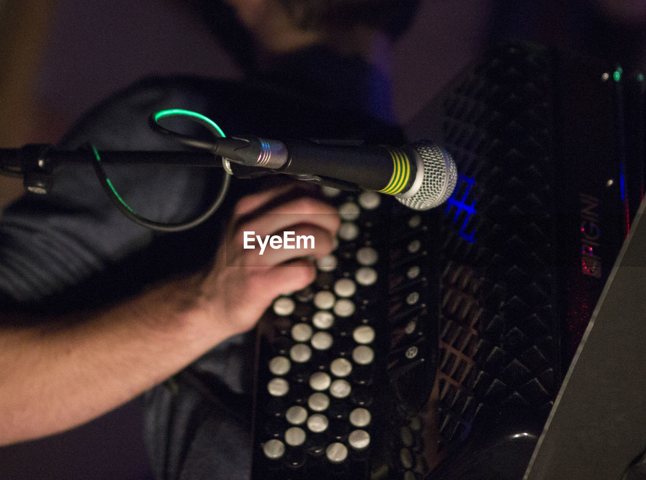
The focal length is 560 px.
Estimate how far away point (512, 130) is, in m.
0.563
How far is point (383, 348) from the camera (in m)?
0.599
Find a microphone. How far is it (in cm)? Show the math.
Location: (351, 166)
Edges: (213, 149), (455, 180)
Size in pixels = sqrt((455 - 213)^2 + (180 - 149)^2) = 244 px
Real size ≈ 18.8 cm
Distance from the camera = focal length * real size / size in pixels = 560 * 18.8 / 244 = 43.1 cm
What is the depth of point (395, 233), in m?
0.637
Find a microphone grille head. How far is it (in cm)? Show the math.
Location: (431, 178)
Edges: (422, 209), (440, 148)
Size in pixels = sqrt((440 - 422)^2 + (209 - 148)^2) = 64 px
Real size ≈ 5.3 cm
Distance from the camera = focal length * real size / size in pixels = 560 * 5.3 / 64 = 46.4 cm
